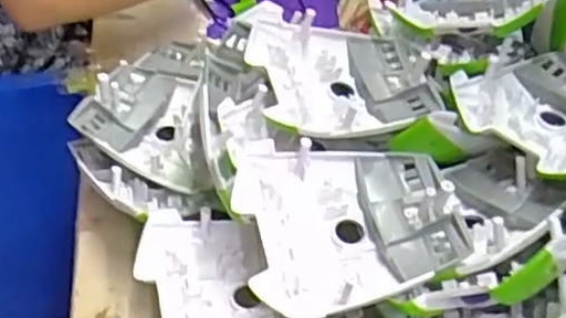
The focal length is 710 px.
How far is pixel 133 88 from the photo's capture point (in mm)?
485

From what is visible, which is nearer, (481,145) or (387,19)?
(481,145)

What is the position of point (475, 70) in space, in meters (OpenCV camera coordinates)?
(0.118, -0.054, 0.433)

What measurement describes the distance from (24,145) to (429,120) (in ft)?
1.275

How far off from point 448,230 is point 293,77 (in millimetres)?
132

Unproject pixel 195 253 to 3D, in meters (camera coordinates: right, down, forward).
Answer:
(-0.049, 0.053, 0.396)

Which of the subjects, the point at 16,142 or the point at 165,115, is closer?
the point at 165,115

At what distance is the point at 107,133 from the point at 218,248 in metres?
0.121

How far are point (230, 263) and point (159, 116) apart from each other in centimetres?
12.9

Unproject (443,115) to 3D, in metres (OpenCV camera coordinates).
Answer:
(0.093, -0.025, 0.408)

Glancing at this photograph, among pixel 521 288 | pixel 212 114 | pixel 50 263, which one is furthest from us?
pixel 50 263

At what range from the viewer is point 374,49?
461mm

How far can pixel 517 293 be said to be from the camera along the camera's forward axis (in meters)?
0.314

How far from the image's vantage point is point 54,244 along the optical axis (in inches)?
29.01

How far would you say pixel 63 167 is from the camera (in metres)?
0.662

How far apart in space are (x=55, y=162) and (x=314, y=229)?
0.369 m

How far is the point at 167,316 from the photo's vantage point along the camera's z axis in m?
0.370

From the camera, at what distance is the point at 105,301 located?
15.89 inches

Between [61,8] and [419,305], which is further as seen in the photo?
[61,8]

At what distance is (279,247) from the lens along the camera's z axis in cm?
35.2

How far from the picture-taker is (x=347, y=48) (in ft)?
1.493

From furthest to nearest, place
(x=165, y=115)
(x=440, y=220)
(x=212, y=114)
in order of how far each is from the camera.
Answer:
(x=165, y=115)
(x=212, y=114)
(x=440, y=220)

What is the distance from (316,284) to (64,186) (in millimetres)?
404
